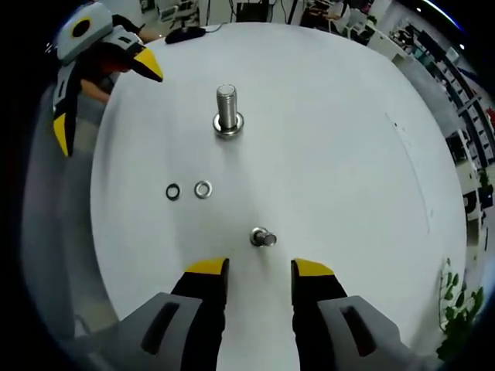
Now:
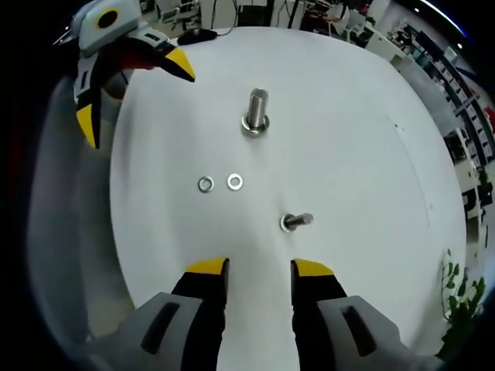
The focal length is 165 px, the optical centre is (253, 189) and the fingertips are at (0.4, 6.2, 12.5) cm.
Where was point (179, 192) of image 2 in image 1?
[149, 200]
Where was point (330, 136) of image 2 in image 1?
[319, 136]
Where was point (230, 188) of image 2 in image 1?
[199, 196]
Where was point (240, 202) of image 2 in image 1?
[211, 210]
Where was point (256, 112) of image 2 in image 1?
[226, 111]
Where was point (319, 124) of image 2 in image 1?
[307, 123]
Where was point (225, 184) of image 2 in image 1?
[193, 191]
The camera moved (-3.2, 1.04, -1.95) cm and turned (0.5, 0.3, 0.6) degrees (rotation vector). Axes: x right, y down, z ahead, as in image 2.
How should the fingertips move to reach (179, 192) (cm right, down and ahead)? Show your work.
In image 1: (149, 200)
Lens distortion: too large to triangulate
Depth by eye: about 18.0 cm
Right of the camera: about -8.6 cm
Down from the camera: about 0.3 cm
Offset = (right, down, depth) - fingertips = (-8.6, 0.3, 18.0) - (0.4, 6.2, 12.5) = (-9.0, -5.9, 5.5) cm
Would closing now pinch that exact spot? no
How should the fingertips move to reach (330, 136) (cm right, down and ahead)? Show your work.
In image 1: (319, 136)
Lens distortion: too large to triangulate
Depth by eye: about 22.1 cm
Right of the camera: about 11.7 cm
Down from the camera: about -8.0 cm
Offset = (right, down, depth) - fingertips = (11.7, -8.0, 22.1) - (0.4, 6.2, 12.5) = (11.3, -14.2, 9.6) cm
Would closing now pinch that exact spot? no
